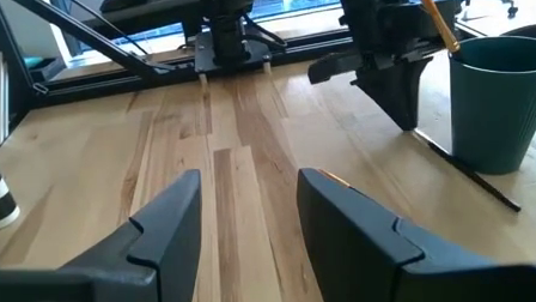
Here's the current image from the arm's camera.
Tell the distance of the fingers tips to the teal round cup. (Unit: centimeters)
About 29.2 centimeters.
